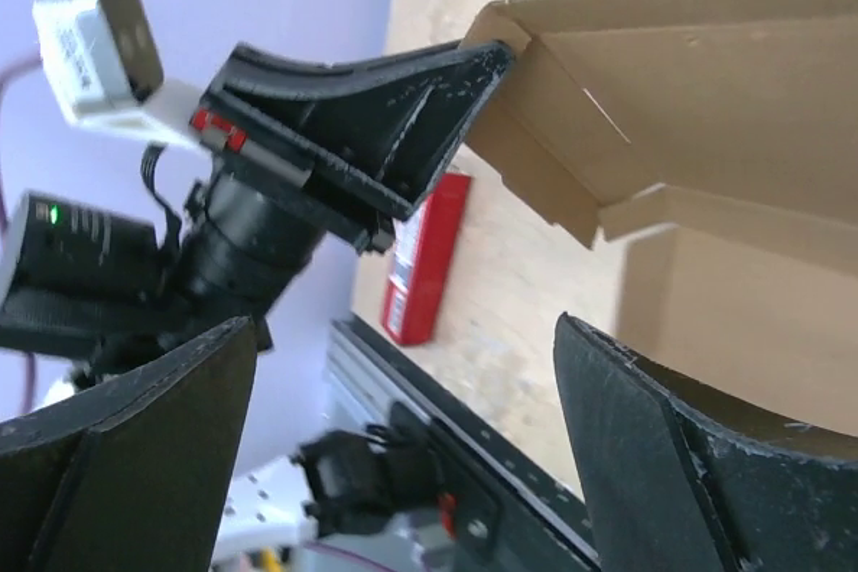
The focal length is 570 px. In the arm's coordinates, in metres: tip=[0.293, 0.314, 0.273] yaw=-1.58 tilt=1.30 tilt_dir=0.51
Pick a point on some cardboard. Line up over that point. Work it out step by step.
Cardboard: pixel (676, 114)
Where the gripper would land: right of the image
Offset right in the image ≈ -0.014 m
Offset up in the image ≈ 0.089 m
Image right, in the arm's axes = (cos(yaw), sin(yaw)) = (cos(-1.58), sin(-1.58)) = (-0.009, -1.000)
Image up, in the arm's axes = (-sin(yaw), cos(yaw)) = (1.000, -0.009)
Move = offset right × image right + offset up × image up = -0.014 × (-0.009, -1.000) + 0.089 × (1.000, -0.009) = (0.089, 0.013) m
Goal = tip + move = (0.293, 0.314) + (0.089, 0.013) = (0.382, 0.327) m
Length of the move = √(0.089² + 0.013²) = 0.090 m
Lined up already (within 0.02 m)? 0.090 ≥ 0.02, so no
